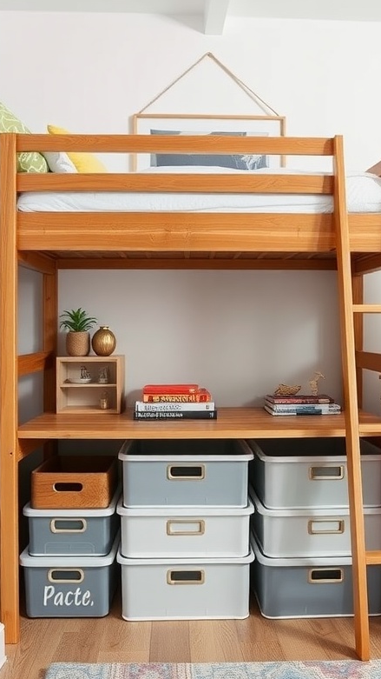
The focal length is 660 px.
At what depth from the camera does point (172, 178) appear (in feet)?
6.90

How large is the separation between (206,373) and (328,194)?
1041 millimetres

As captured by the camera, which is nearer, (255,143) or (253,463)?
(255,143)

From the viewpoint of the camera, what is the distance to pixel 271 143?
6.92ft

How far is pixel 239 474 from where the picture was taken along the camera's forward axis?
7.34 ft

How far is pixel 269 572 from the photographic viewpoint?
222 cm

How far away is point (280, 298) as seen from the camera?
114 inches

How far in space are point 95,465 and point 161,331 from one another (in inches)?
24.7

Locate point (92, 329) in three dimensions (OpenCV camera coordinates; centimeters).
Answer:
(-42, -4, 287)

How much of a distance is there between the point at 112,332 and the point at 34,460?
663 millimetres

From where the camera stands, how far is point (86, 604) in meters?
2.24

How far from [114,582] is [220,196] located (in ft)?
4.71

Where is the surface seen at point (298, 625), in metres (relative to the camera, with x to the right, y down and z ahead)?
(0.35, 0.94, 2.17)

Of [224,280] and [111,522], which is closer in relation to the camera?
[111,522]

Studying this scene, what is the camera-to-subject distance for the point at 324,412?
2499 mm

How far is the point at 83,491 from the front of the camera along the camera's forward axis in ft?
7.40

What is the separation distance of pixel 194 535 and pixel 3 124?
4.86 ft

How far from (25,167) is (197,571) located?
1438 mm

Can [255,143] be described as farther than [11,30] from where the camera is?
No

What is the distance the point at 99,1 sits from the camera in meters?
2.78

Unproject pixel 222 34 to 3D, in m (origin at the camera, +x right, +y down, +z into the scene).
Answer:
(0.14, -1.32, 2.87)
